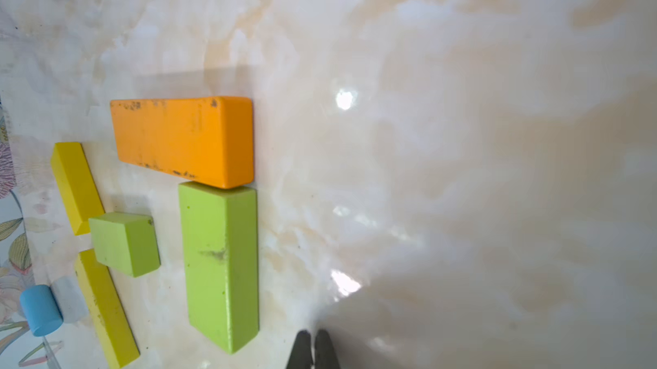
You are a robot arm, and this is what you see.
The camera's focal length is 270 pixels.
What is the real-world size of the yellow block near (120, 349) at its longest in centimeters? Round it. Write numbers in words.
nine centimetres

How much does the lime green block near (218, 211) measure along its longest side in centimeters? Round it. Write numbers in words.
six centimetres

